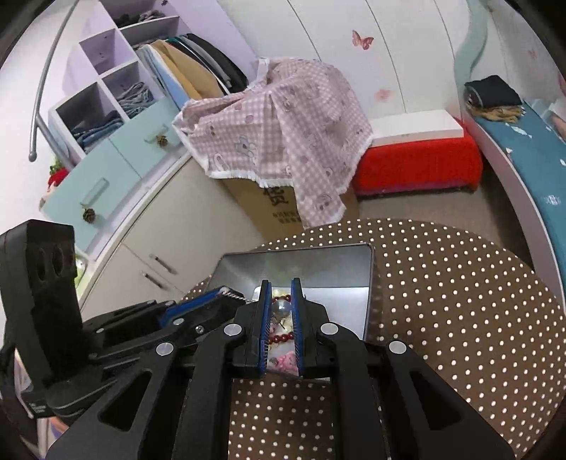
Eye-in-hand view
The brown dotted table at (442,301) from the silver metal tin at (318,265), distance?
1: 14 in
2: 5 in
3: 8 in
2
More than 3.3 in between the camera and the silver metal tin at (318,265)?
1: Yes
2: No
1
From where this photo was taken, how far away is the brown dotted table at (442,301)?
1: 6 in
2: 25 in
3: 12 in
1
